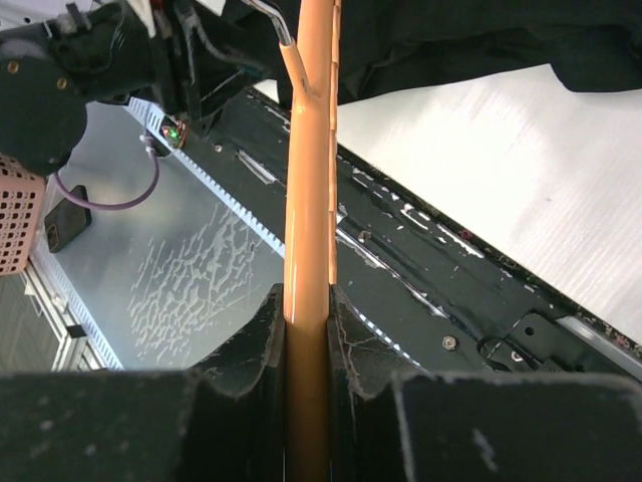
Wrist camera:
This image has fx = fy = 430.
distance camera point (386,316)
Measure in inches.

15.9

How far does point (546,281) lie from the point of view of this shot? Measure in inches.

12.9

Is point (614,30) nearer the camera than point (561,198) is?

Yes.

Give me the range from the camera to point (572,113). Measure in inches.

12.5

